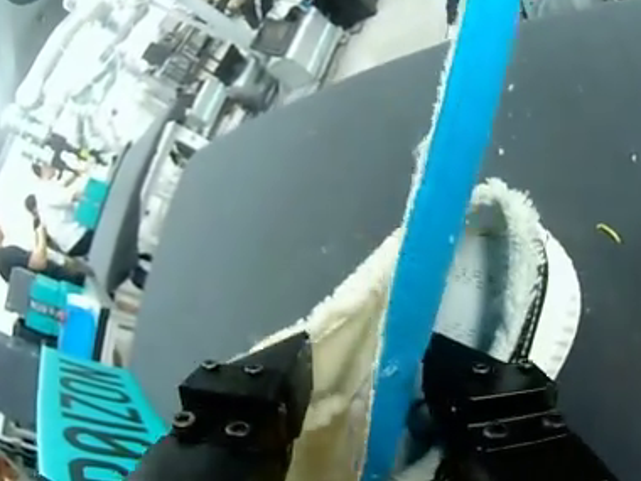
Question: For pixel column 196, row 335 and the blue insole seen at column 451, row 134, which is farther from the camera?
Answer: pixel column 196, row 335

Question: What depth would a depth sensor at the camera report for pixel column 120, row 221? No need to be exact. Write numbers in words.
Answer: one thousand forty-eight millimetres

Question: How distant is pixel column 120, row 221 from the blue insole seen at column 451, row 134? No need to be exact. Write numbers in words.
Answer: one thousand two hundred three millimetres

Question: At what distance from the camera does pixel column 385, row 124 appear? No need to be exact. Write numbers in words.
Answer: two hundred forty-one millimetres

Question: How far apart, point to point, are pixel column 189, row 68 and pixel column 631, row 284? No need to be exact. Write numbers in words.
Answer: four thousand one hundred forty-one millimetres

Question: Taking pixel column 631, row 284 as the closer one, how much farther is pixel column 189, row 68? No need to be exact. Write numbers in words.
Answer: three thousand three hundred twenty-three millimetres

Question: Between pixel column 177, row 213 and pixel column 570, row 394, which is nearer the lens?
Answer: pixel column 570, row 394

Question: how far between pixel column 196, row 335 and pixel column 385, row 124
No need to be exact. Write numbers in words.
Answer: two hundred seventy-six millimetres

